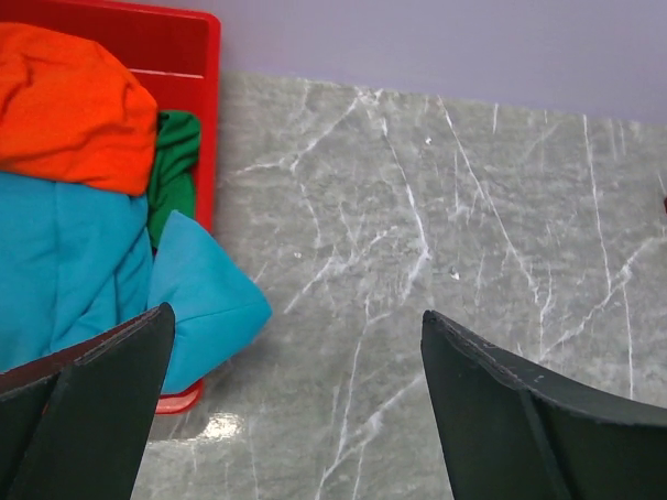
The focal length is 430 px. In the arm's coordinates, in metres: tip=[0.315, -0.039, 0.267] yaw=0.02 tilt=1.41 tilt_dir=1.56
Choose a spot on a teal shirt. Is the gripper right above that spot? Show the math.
Teal shirt: at (62, 264)
Spot straight below the gripper: (250, 433)
Gap right in the image ≈ -0.172 m
Gap up in the image ≈ 0.120 m
Image right, in the arm's axes = (cos(yaw), sin(yaw)) = (cos(0.02), sin(0.02)) = (1.000, 0.020)
Image up, in the arm's axes = (-sin(yaw), cos(yaw)) = (-0.020, 1.000)
Move = gap right × image right + gap up × image up = -0.172 × (1.000, 0.020) + 0.120 × (-0.020, 1.000) = (-0.174, 0.117) m
New position = tip + move = (0.315, -0.039) + (-0.174, 0.117) = (0.141, 0.078) m
Length of the move = √((-0.174)² + 0.117²) = 0.210 m
Lined up (within 0.02 m)? 0.210 ≥ 0.02, so no
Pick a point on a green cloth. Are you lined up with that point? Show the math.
Green cloth: at (177, 154)
Spot straight below the gripper: (250, 433)
Gap right in the image ≈ -0.099 m
Gap up in the image ≈ 0.258 m
Image right, in the arm's axes = (cos(yaw), sin(yaw)) = (cos(0.02), sin(0.02)) = (1.000, 0.020)
Image up, in the arm's axes = (-sin(yaw), cos(yaw)) = (-0.020, 1.000)
Move = gap right × image right + gap up × image up = -0.099 × (1.000, 0.020) + 0.258 × (-0.020, 1.000) = (-0.104, 0.256) m
New position = tip + move = (0.315, -0.039) + (-0.104, 0.256) = (0.211, 0.217) m
Length of the move = √((-0.104)² + 0.256²) = 0.276 m
Lined up (within 0.02 m)? 0.276 ≥ 0.02, so no
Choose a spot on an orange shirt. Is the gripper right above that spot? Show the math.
Orange shirt: at (51, 105)
Spot straight below the gripper: (250, 433)
Gap right in the image ≈ -0.209 m
Gap up in the image ≈ 0.261 m
Image right, in the arm's axes = (cos(yaw), sin(yaw)) = (cos(0.02), sin(0.02)) = (1.000, 0.020)
Image up, in the arm's axes = (-sin(yaw), cos(yaw)) = (-0.020, 1.000)
Move = gap right × image right + gap up × image up = -0.209 × (1.000, 0.020) + 0.261 × (-0.020, 1.000) = (-0.214, 0.257) m
New position = tip + move = (0.315, -0.039) + (-0.214, 0.257) = (0.101, 0.218) m
Length of the move = √((-0.214)² + 0.257²) = 0.334 m
Lined up (within 0.02 m)? 0.334 ≥ 0.02, so no
